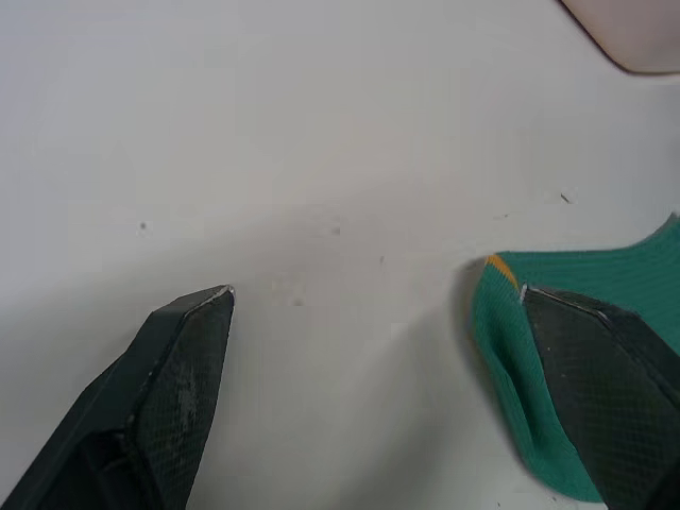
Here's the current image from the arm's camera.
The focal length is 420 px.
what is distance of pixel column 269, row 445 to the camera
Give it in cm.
9.4 centimetres.
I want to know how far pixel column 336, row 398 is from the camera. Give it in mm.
106 millimetres.
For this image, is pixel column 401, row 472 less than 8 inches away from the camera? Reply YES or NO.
YES.
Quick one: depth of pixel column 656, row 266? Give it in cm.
17.5 centimetres.
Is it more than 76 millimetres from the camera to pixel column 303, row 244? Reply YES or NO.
YES.
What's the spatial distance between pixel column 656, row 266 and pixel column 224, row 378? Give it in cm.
18.0 centimetres.
